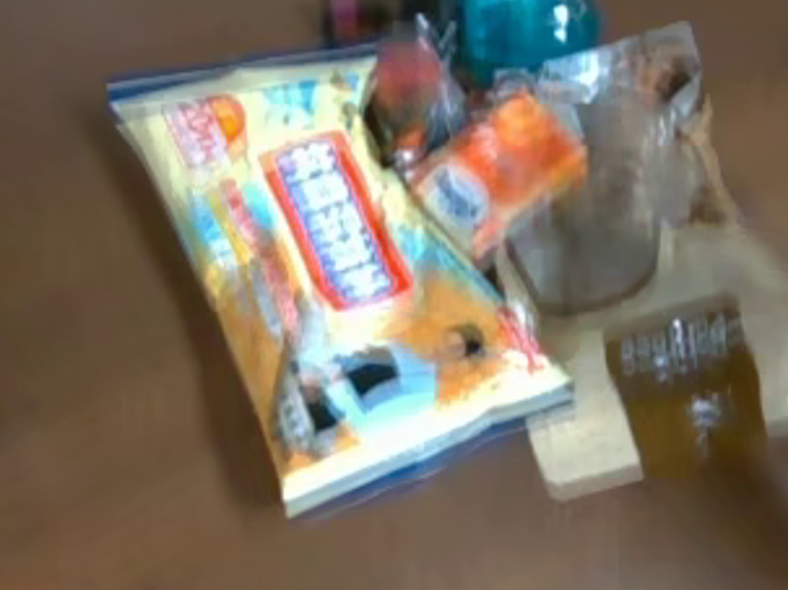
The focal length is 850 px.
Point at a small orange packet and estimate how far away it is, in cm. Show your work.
Position in the image: (513, 159)
Edge pixels: (464, 130), (532, 209)
Size in pixels = sqrt((532 - 464)**2 + (209 - 130)**2) = 104 px
Real size ~ 5.2 cm
Depth = focal length * real size / size in pixels = 850 * 5.2 / 104 = 42.5 cm
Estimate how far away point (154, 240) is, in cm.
40.0
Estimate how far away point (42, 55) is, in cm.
43.4
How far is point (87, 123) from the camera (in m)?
0.421
